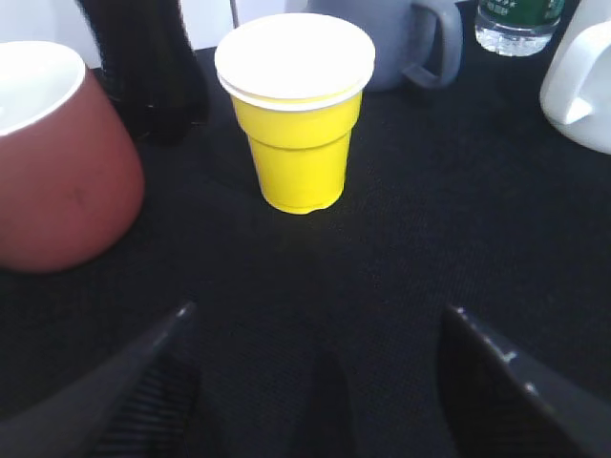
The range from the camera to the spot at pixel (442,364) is 4 inches.
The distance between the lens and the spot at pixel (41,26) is 14 inches.
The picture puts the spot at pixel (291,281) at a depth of 9 inches.
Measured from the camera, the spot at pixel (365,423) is 7 inches away.
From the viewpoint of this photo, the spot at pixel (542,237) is 9 inches away.
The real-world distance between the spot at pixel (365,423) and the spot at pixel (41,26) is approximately 14 inches.
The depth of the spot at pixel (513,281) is 8 inches.
